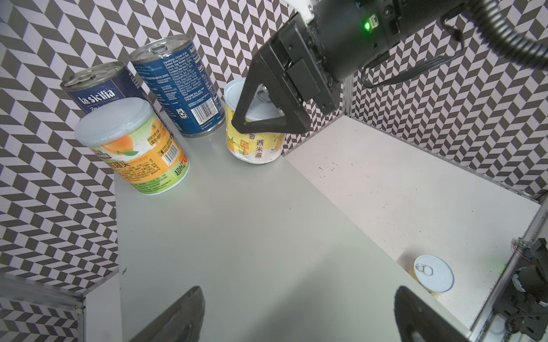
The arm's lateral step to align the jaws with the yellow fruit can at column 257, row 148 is 4.3 centimetres to the left.
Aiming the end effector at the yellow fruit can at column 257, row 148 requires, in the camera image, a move up.
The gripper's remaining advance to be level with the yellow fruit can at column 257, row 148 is 16.8 centimetres.
